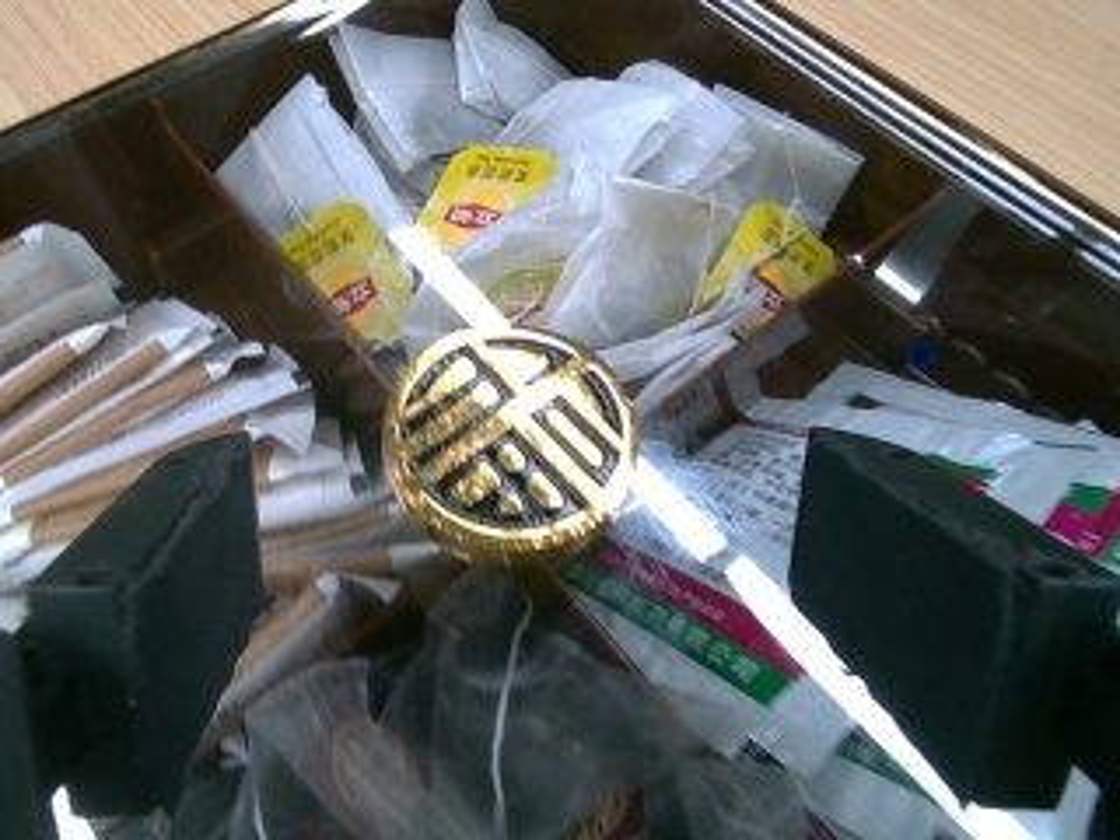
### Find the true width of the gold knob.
31 mm

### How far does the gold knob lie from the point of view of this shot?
95 mm

